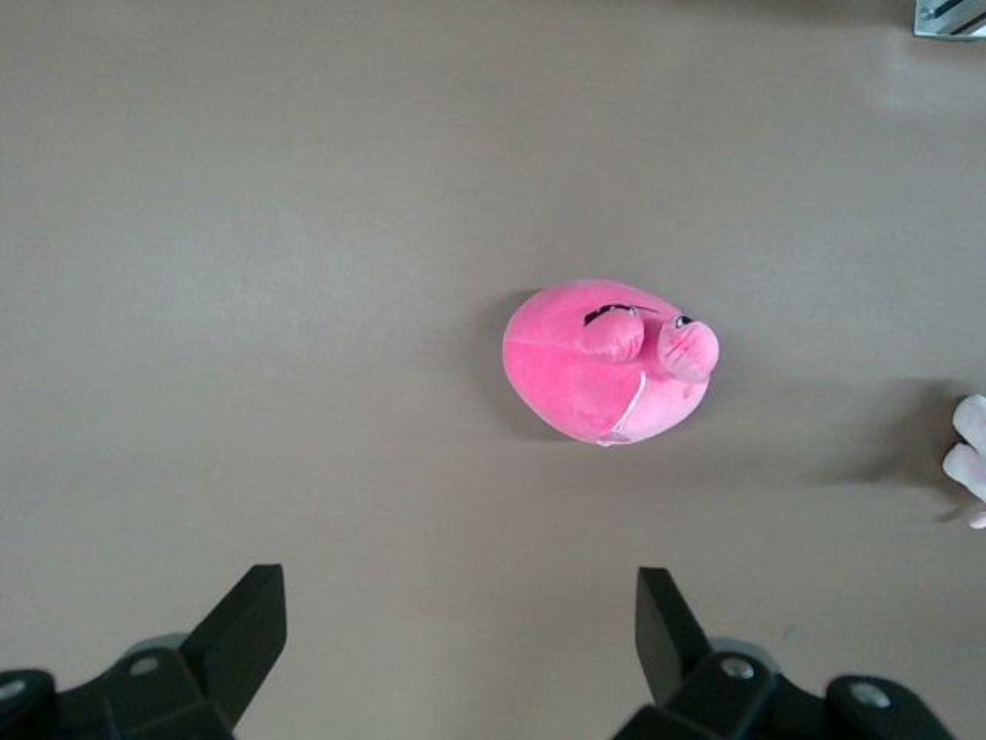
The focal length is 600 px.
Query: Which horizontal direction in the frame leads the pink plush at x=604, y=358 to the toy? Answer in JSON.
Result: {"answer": "right"}
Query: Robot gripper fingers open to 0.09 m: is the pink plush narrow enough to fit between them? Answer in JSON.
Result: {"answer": false}
